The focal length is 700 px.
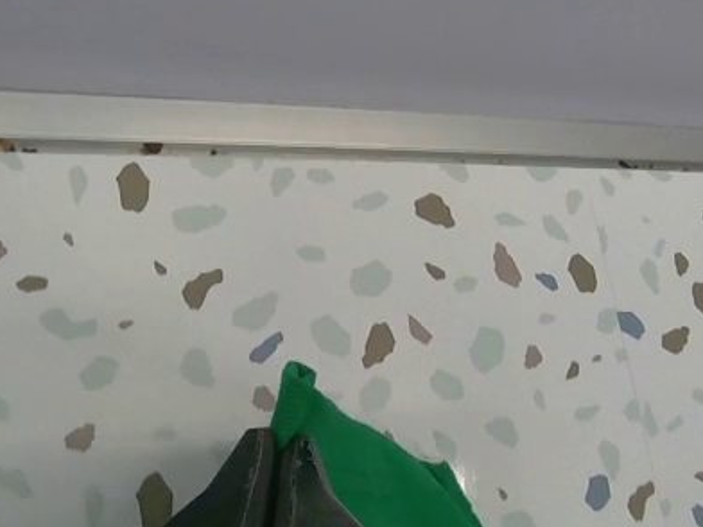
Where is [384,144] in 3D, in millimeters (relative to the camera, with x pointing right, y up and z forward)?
(14, 52, 318)

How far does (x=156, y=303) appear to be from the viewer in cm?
25.6

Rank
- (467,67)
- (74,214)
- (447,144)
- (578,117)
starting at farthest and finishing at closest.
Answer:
(578,117)
(447,144)
(467,67)
(74,214)

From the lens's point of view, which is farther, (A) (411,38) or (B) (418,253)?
(B) (418,253)

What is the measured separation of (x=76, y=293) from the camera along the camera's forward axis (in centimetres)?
24.7

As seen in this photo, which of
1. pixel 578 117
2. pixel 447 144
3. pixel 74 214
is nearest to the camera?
pixel 74 214

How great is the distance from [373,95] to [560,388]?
0.15 metres

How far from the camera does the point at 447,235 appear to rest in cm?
31.0

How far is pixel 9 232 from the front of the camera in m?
0.25

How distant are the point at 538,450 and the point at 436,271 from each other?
86 mm

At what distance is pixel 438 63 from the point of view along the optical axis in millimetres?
295

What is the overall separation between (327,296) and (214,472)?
0.08m

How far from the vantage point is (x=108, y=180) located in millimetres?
267

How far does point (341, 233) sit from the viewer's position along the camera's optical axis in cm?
29.2

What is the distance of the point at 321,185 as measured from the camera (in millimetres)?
297

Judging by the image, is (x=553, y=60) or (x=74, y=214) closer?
(x=74, y=214)

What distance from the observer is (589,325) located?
31.9 cm

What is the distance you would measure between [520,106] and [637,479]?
0.577 ft

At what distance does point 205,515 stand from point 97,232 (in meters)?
0.19

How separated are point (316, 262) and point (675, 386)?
0.18m

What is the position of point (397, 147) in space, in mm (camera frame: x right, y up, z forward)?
(20, 51, 320)

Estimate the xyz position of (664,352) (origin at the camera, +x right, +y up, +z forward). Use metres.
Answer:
(0.145, -0.042, 0.328)
